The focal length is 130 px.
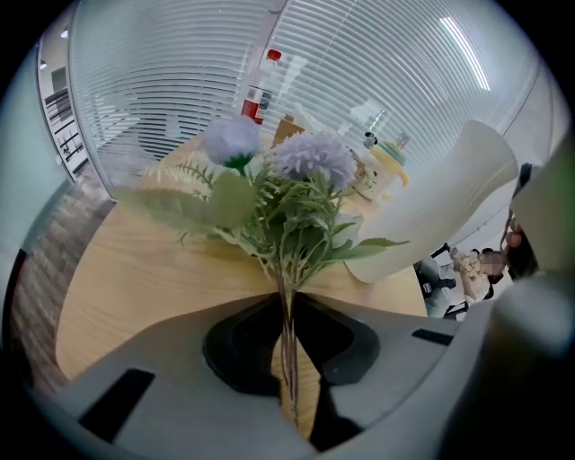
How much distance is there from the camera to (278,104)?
33.6 centimetres

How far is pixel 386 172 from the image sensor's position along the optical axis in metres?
0.318

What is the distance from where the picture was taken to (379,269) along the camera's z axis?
0.496 feet

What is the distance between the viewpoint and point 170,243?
0.115 metres

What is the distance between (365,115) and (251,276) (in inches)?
21.77

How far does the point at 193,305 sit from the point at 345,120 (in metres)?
0.572

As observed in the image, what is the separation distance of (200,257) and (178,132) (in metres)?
0.587

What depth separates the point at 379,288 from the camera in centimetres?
18.6

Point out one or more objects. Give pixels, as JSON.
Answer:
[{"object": "vase", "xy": [439, 202]}, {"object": "flowers", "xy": [296, 175]}]

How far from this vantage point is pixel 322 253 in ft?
0.367

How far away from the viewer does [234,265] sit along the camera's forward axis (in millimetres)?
131

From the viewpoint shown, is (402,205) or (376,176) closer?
(402,205)

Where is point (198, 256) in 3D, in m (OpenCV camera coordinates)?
(-0.090, 0.029, 0.121)

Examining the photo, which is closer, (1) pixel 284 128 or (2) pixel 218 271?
(2) pixel 218 271

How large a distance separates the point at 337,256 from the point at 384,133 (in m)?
0.540

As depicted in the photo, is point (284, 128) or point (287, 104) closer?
point (284, 128)

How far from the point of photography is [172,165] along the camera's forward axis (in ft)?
0.546

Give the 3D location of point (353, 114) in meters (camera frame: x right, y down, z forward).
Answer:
(0.216, -0.372, 0.337)
